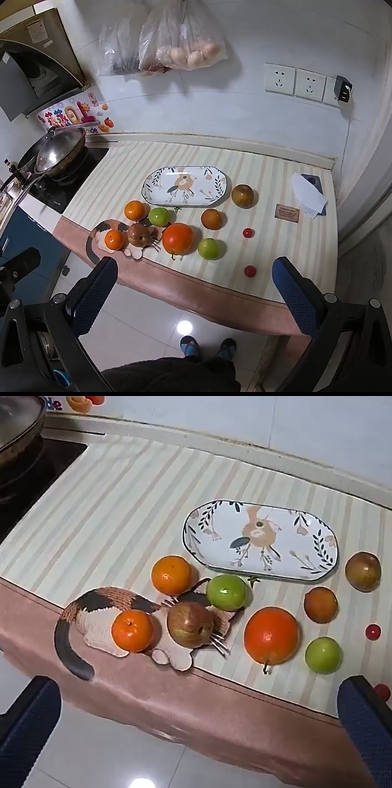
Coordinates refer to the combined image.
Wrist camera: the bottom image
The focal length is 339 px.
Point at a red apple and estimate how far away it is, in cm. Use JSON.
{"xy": [191, 624], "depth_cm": 45.6}
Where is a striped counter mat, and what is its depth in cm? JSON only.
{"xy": [112, 503], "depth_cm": 66.2}
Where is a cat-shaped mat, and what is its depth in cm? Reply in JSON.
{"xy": [107, 616], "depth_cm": 52.5}
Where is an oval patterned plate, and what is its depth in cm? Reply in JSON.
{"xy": [261, 541], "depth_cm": 59.6}
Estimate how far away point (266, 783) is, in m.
1.03
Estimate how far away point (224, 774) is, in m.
1.05
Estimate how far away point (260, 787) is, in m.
1.02
